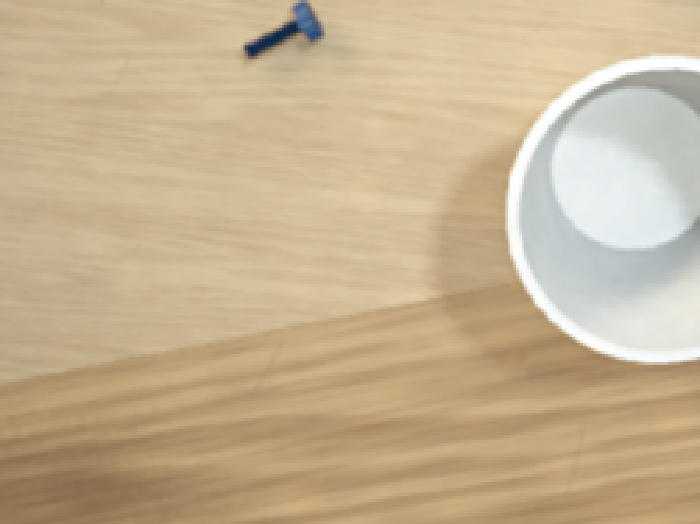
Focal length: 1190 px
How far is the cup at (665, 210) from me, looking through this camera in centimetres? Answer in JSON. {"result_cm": 41.3}
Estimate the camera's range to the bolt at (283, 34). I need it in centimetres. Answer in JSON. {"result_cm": 41.0}
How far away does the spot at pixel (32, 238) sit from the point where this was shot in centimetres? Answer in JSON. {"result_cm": 45.0}
